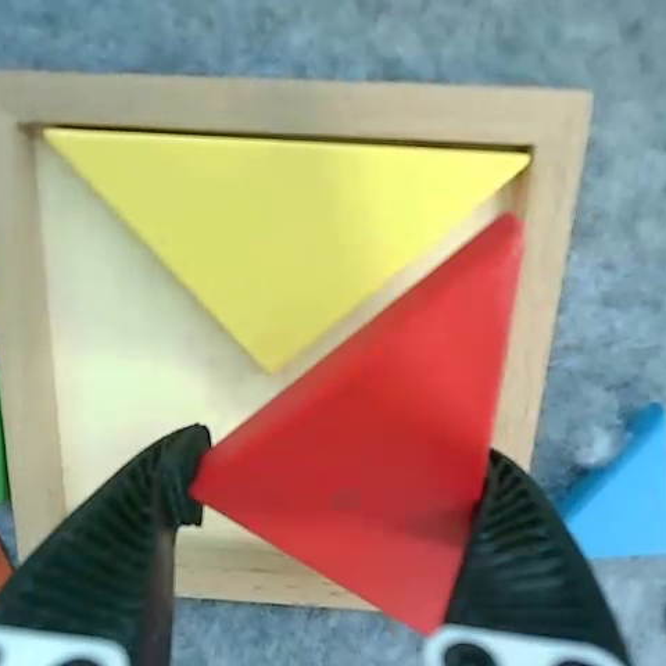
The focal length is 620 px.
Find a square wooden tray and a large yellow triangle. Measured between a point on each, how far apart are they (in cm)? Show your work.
Square wooden tray: at (0, 276), depth ≈ 13.9 cm
Large yellow triangle: at (274, 229), depth ≈ 13.1 cm
Gap across the image ≈ 6.1 cm
Depth gap = 13.9 - 13.1 = 0.8 cm
Straight-line distance = sqrt(gap across the image^2 + depth gap^2) = sqrt(6.1^2 + 0.8^2) = 6.2 cm
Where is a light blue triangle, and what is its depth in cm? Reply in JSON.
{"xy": [626, 484], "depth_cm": 14.1}
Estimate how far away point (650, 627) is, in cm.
16.2
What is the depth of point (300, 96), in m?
0.123
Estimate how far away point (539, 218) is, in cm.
12.7
